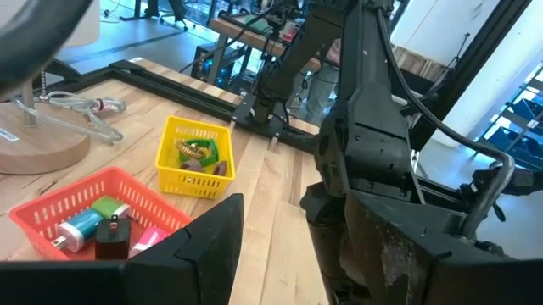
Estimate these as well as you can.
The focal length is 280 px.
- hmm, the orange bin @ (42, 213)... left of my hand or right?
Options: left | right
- left
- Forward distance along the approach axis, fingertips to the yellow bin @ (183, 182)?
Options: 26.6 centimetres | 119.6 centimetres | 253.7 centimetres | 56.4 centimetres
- 26.6 centimetres
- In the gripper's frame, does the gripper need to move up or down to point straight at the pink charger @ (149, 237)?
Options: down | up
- down
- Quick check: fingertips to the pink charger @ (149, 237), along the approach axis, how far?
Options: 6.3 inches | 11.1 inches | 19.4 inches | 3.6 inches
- 6.3 inches
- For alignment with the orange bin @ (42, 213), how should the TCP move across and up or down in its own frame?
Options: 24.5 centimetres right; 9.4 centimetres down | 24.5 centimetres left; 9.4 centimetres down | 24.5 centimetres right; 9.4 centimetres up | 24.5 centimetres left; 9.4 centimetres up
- 24.5 centimetres left; 9.4 centimetres down
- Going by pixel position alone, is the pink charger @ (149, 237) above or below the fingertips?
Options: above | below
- below
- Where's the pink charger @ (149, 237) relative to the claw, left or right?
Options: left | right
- left
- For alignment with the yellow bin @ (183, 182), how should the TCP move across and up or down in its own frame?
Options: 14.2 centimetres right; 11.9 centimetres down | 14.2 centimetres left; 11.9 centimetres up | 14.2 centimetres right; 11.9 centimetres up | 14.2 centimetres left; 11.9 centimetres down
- 14.2 centimetres left; 11.9 centimetres down
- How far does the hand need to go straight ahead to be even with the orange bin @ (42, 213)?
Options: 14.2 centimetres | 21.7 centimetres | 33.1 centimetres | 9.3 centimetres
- 14.2 centimetres
